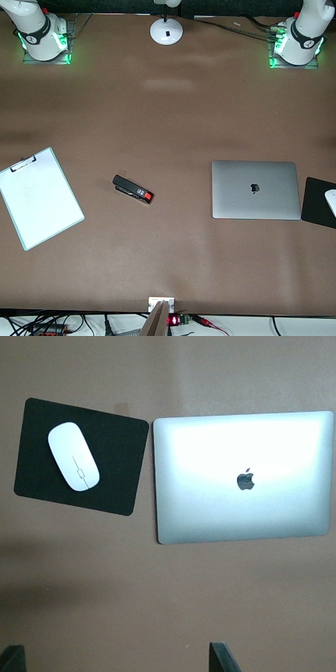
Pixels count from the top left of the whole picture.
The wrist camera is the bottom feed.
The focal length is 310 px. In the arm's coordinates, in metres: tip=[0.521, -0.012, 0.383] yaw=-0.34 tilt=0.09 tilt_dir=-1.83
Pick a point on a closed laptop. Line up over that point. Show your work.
Closed laptop: at (242, 478)
Going straight down, the gripper lands at: (130, 528)
Error right in the image ≈ 0.190 m
Error up in the image ≈ 0.084 m
Image right, in the arm's axes = (cos(yaw), sin(yaw)) = (cos(-0.34), sin(-0.34)) = (0.943, -0.333)
Image up, in the arm's axes = (-sin(yaw), cos(yaw)) = (0.333, 0.943)
Move = error right × image right + error up × image up = 0.190 × (0.943, -0.333) + 0.084 × (0.333, 0.943) = (0.207, 0.016) m
Target = tip + move = (0.521, -0.012) + (0.207, 0.016) = (0.728, 0.004) m
Distance to move = √(0.207² + 0.016²) = 0.208 m
Lined up already (within 0.02 m)? 0.208 ≥ 0.02, so no
